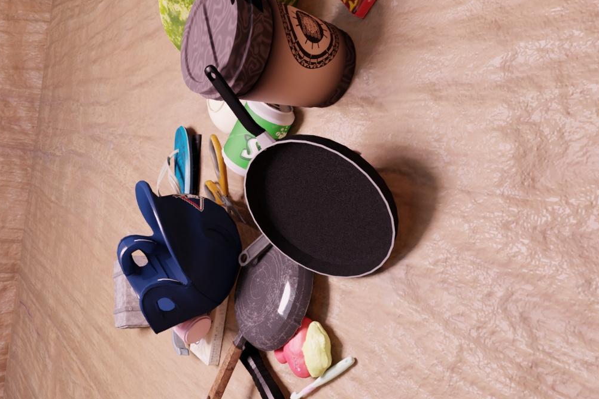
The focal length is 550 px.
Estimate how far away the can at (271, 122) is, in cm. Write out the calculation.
Opposite edges: (276, 105), (240, 175)
Real span parallel to the image plane ≈ 13.9 cm
Span in the image = √((276 − 240)² + (175 − 105)²) = 79 px
Distance = focal length × real span ÷ span in the image = 550 × 13.9 ÷ 79 = 96.8 cm
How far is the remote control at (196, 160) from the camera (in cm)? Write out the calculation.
Opposite edges: (196, 133), (196, 194)
Real span parallel to the image plane ≈ 13.8 cm
Span in the image = 194 − 133 = 61 px
Distance = focal length × real span ÷ span in the image = 550 × 13.8 ÷ 61 = 124.4 cm
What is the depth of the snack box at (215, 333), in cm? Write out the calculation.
Opposite edges: (226, 298), (216, 365)
Real span parallel to the image plane ≈ 13.7 cm
Span in the image = √((226 − 216)² + (365 − 298)²) = 68 px
Distance = focal length × real span ÷ span in the image = 550 × 13.7 ÷ 68 = 110.8 cm
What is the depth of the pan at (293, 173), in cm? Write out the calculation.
Opposite edges: (208, 65), (376, 269)
Real span parallel to the image plane ≈ 36.1 cm
Span in the image = √((376 − 208)² + (269 − 65)²) = 264 px
Distance = focal length × real span ÷ span in the image = 550 × 36.1 ÷ 264 = 75.2 cm
